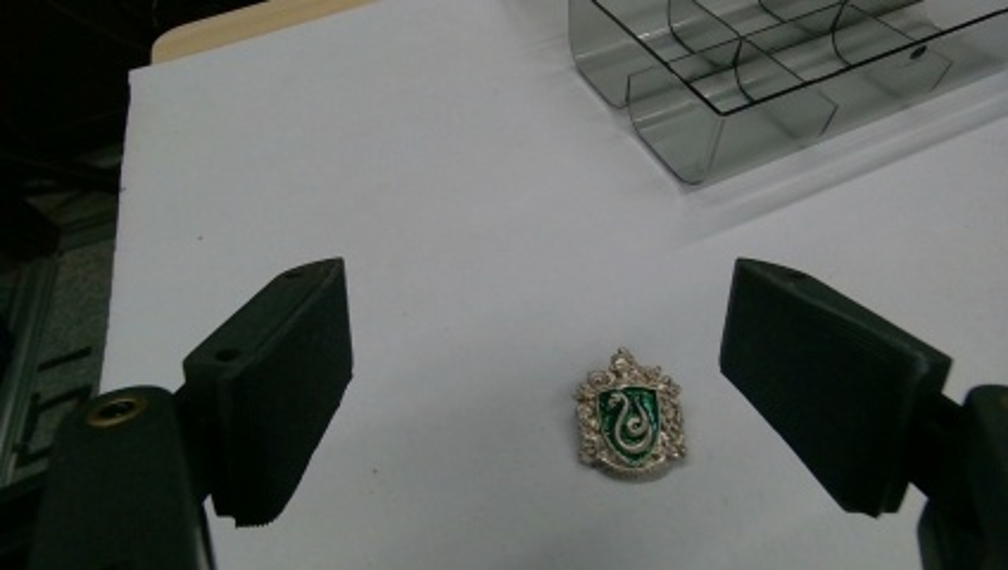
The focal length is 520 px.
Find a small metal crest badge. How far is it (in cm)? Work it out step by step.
Position in the image: (628, 397)
Edges: (622, 349), (635, 475)
Span in pixels = sqrt((635 - 622)^2 + (475 - 349)^2) = 127 px
Physical span: about 3.9 cm
Depth = focal length * physical span / span in pixels = 520 * 3.9 / 127 = 16.0 cm
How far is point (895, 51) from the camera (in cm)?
19.5
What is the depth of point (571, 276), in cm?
20.6
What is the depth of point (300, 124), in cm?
28.0
